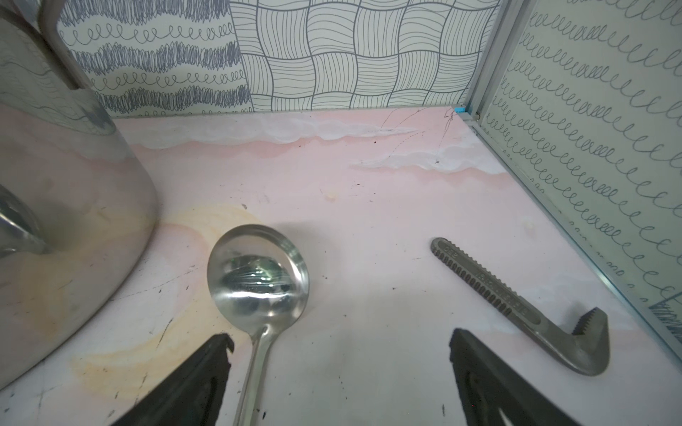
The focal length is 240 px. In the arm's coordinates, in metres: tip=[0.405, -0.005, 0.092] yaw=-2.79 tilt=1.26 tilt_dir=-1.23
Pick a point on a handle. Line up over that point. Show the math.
Handle: at (256, 360)
Where the gripper would land: (336, 390)
Gap right in the image ≈ -0.052 m
Gap up in the image ≈ 0.015 m
Image right, in the arm's axes = (cos(yaw), sin(yaw)) = (cos(-2.79), sin(-2.79)) = (-0.939, -0.344)
Image up, in the arm's axes = (-sin(yaw), cos(yaw)) = (0.344, -0.939)
Move = gap right · image right + gap up · image up = -0.052 · (-0.939, -0.344) + 0.015 · (0.344, -0.939) = (0.054, 0.004) m
Target = tip + move = (0.405, -0.005) + (0.054, 0.004) = (0.459, -0.001) m
Length of the move = √(0.054² + 0.004²) = 0.054 m
Lined up already (within 0.02 m)? 0.054 ≥ 0.02, so no
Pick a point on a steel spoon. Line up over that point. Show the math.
Steel spoon: at (256, 265)
Where the gripper would land: (336, 390)
Gap right in the image ≈ -0.055 m
Gap up in the image ≈ 0.059 m
Image right, in the arm's axes = (cos(yaw), sin(yaw)) = (cos(-2.79), sin(-2.79)) = (-0.939, -0.344)
Image up, in the arm's axes = (-sin(yaw), cos(yaw)) = (0.344, -0.939)
Move = gap right · image right + gap up · image up = -0.055 · (-0.939, -0.344) + 0.059 · (0.344, -0.939) = (0.072, -0.036) m
Target = tip + move = (0.405, -0.005) + (0.072, -0.036) = (0.477, -0.041) m
Length of the move = √(0.072² + (-0.036)²) = 0.080 m
Lined up already (within 0.02 m)? 0.080 ≥ 0.02, so no
